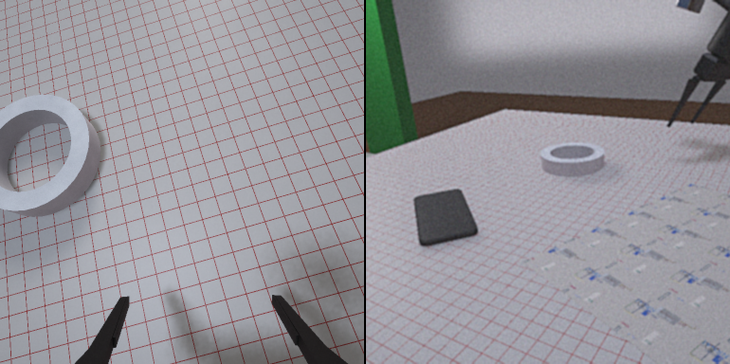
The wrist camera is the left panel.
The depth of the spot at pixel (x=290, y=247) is 21.7 cm.
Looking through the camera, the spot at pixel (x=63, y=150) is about 27.2 cm away.
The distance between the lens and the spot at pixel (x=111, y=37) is 30.6 cm.
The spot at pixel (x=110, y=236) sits 23.9 cm from the camera.
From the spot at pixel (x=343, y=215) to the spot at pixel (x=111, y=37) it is 27.7 cm.
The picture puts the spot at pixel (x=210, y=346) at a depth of 20.4 cm.
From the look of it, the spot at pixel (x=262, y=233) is 22.3 cm from the camera.
